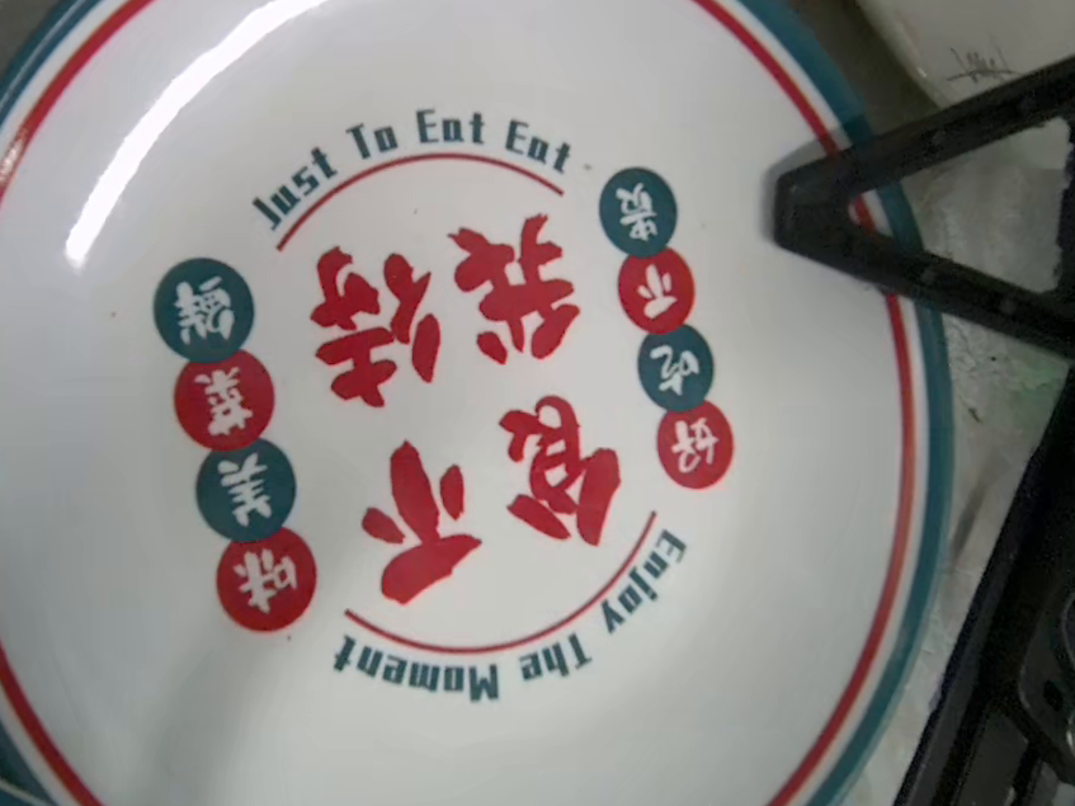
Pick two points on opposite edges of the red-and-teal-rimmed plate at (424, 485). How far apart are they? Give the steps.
Physical span: about 21.3 cm
Edges: (19, 56), (846, 783)
Span in pixels = sqrt((846 - 19)^2 + (783 - 56)^2) = 1101 px
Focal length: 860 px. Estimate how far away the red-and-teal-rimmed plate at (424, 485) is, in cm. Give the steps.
Depth = focal length * physical span / span in pixels = 860 * 21.3 / 1101 = 16.6 cm
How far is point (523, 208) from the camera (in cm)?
18.1
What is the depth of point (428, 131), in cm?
17.5
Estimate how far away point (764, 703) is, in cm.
18.8
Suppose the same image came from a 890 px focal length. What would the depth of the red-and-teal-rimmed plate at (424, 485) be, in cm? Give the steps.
Depth = focal length * physical span / span in pixels = 890 * 21.3 / 1101 = 17.2 cm
